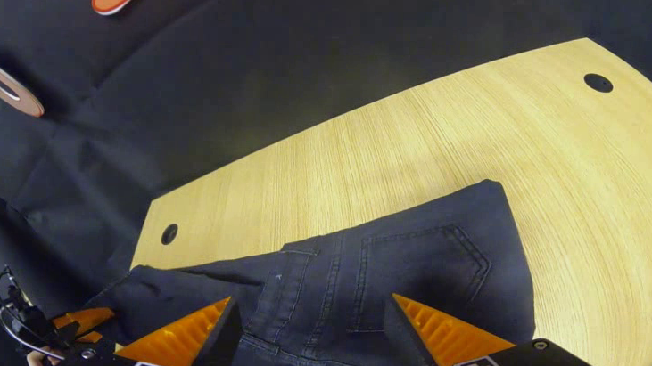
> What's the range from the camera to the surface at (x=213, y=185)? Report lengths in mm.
The estimated depth of the surface at (x=213, y=185) from the camera is 531 millimetres.
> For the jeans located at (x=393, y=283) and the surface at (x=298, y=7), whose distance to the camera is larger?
Ranking the jeans located at (x=393, y=283) and the surface at (x=298, y=7) by depth, the farther comes out as the surface at (x=298, y=7).
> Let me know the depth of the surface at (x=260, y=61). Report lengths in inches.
In camera coordinates, the surface at (x=260, y=61) has a depth of 14.2 inches.
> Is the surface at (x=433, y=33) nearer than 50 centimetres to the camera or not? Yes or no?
yes
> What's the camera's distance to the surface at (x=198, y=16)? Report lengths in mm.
Looking through the camera, the surface at (x=198, y=16) is about 278 millimetres away.
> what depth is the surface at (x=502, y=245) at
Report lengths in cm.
The surface at (x=502, y=245) appears at a camera distance of 18.6 centimetres.
